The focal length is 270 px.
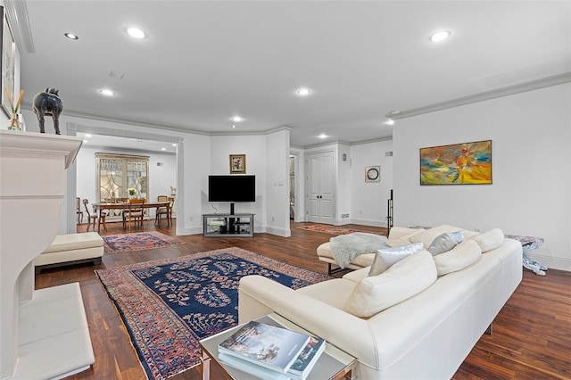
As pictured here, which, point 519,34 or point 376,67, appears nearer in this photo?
point 519,34

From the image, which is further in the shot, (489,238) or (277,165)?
(277,165)

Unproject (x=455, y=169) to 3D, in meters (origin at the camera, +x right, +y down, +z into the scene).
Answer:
(2.79, -0.33, 4.50)

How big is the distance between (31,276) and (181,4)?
2.59 metres

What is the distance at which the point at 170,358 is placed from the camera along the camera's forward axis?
1.78 meters

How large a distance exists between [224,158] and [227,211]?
138 cm

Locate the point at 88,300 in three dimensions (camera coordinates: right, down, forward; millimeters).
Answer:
(-1954, 1094, 2717)

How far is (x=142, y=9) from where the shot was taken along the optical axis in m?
2.24

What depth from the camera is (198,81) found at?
12.3 feet

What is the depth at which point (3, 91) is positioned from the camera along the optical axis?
1.89 m

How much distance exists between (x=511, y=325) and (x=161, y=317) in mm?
2910

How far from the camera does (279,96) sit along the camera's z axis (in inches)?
171

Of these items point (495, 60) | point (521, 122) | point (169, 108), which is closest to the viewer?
point (495, 60)

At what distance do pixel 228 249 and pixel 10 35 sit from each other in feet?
12.4

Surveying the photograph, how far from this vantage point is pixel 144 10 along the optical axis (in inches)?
88.5

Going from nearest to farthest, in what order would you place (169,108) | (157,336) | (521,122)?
1. (157,336)
2. (521,122)
3. (169,108)

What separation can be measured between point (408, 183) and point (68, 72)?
548 centimetres

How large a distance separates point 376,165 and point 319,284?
663 centimetres

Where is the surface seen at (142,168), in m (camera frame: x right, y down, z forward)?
(-5.21, -0.80, 9.96)

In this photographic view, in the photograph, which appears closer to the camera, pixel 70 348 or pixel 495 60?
pixel 70 348

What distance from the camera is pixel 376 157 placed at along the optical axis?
8078mm

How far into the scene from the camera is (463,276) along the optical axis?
151 centimetres

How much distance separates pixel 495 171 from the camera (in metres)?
4.10
